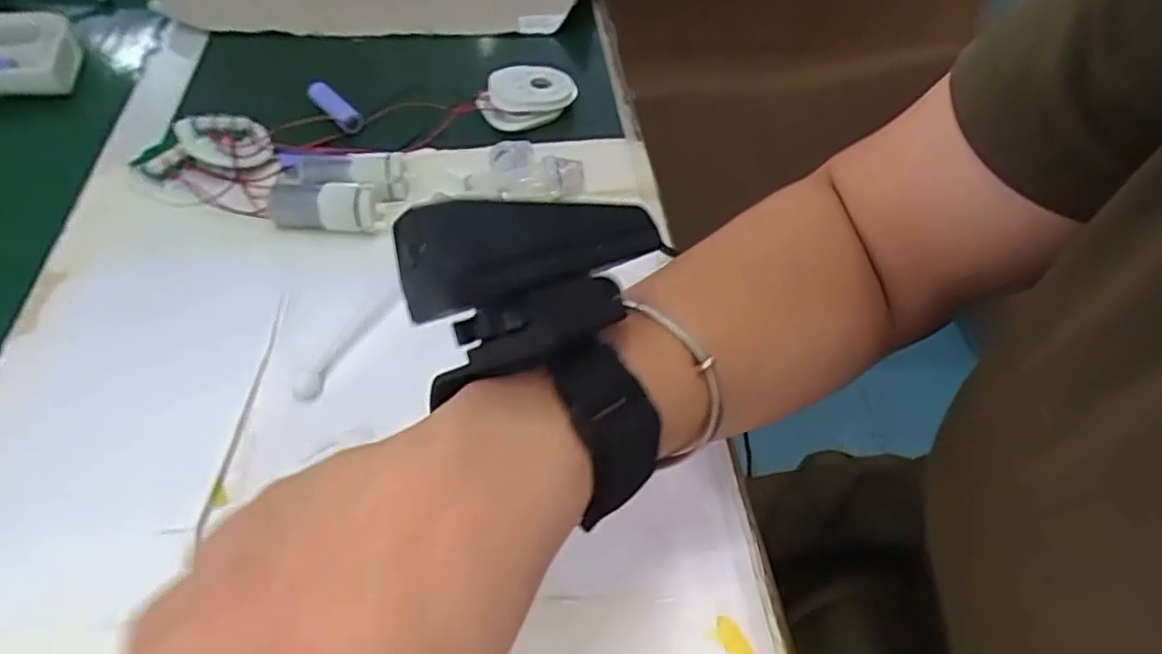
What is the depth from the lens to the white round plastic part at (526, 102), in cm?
46.8
